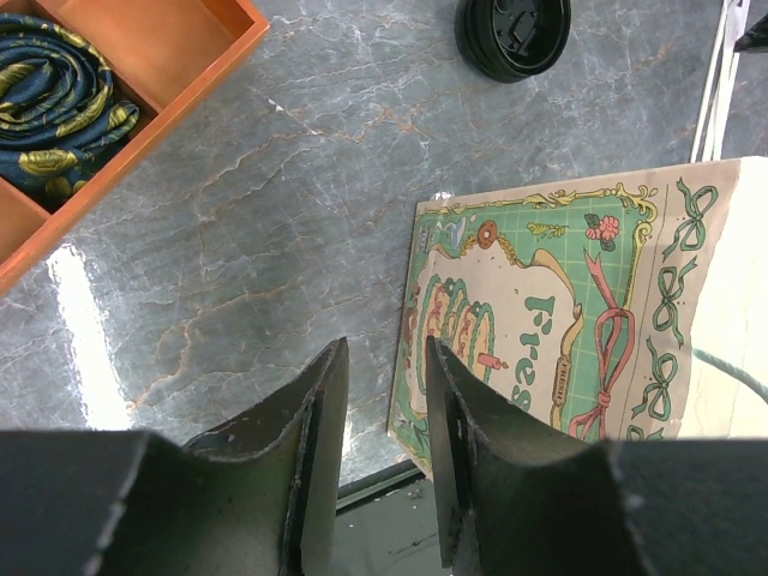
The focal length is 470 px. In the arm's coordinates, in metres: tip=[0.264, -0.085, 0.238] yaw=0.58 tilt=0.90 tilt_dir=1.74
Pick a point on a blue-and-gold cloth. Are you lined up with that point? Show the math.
Blue-and-gold cloth: pixel (63, 123)
Where the gripper would land if lowered vertically: (251, 293)
Offset right in the picture ≈ -0.106 m
Offset up in the picture ≈ 0.098 m
Picture right, in the arm's axes = (cos(yaw), sin(yaw)) = (cos(0.58), sin(0.58)) = (0.836, 0.548)
Picture up, in the arm's axes = (-sin(yaw), cos(yaw)) = (-0.548, 0.836)
Move = offset right × picture right + offset up × picture up = -0.106 × (0.836, 0.548) + 0.098 × (-0.548, 0.836) = (-0.142, 0.024) m
Target = tip + move = (0.264, -0.085) + (-0.142, 0.024) = (0.122, -0.061) m
Distance to move = √((-0.142)² + 0.024²) = 0.144 m
Lined up (within 0.02 m)? 0.144 ≥ 0.02, so no
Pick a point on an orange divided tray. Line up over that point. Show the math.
Orange divided tray: pixel (172, 51)
Where the gripper would land if lowered vertically: (251, 293)
Offset right in the picture ≈ -0.050 m
Offset up in the picture ≈ 0.165 m
Picture right, in the arm's axes = (cos(yaw), sin(yaw)) = (cos(0.58), sin(0.58)) = (0.836, 0.548)
Picture up, in the arm's axes = (-sin(yaw), cos(yaw)) = (-0.548, 0.836)
Move = offset right × picture right + offset up × picture up = -0.050 × (0.836, 0.548) + 0.165 × (-0.548, 0.836) = (-0.132, 0.111) m
Target = tip + move = (0.264, -0.085) + (-0.132, 0.111) = (0.132, 0.026) m
Distance to move = √((-0.132)² + 0.111²) = 0.172 m
Lined up already (within 0.02 m)? 0.172 ≥ 0.02, so no
